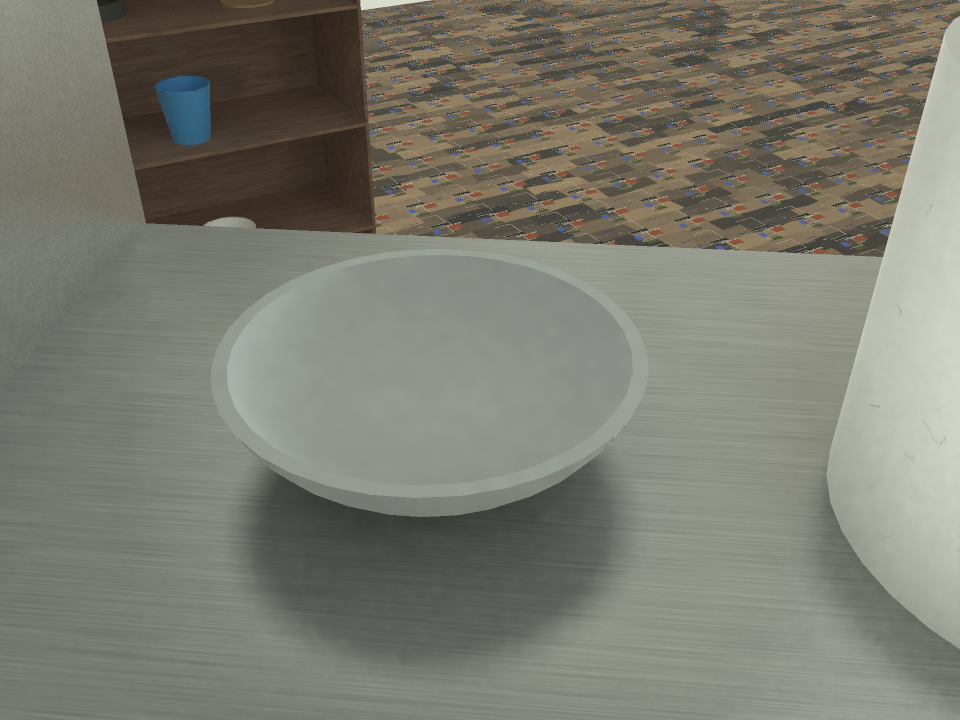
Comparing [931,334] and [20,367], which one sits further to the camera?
[20,367]

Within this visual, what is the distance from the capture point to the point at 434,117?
347.4 cm

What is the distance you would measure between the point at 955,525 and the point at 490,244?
15.3cm

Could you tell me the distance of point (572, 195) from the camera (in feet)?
9.569

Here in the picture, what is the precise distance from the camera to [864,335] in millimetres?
170

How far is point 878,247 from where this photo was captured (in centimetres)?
263.6

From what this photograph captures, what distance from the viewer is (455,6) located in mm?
4775

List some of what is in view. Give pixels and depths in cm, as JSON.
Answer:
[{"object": "bowl", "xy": [429, 380], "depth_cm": 20.6}]

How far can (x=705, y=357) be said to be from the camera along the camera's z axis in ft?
0.724

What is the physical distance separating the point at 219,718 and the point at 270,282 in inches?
5.20

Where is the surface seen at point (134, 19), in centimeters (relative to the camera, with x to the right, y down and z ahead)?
(-55.3, -54.5, 151.0)

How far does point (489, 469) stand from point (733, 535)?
0.154ft

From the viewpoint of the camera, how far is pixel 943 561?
0.149 metres

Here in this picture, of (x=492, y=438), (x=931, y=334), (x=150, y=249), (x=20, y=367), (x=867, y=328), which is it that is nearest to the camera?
(x=931, y=334)

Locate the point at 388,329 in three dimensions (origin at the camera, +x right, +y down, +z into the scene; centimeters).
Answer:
(-2.1, -0.7, 21.6)

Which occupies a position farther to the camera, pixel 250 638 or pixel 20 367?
pixel 20 367

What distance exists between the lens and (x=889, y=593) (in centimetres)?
16.2

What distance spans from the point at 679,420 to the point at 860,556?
4.7 cm
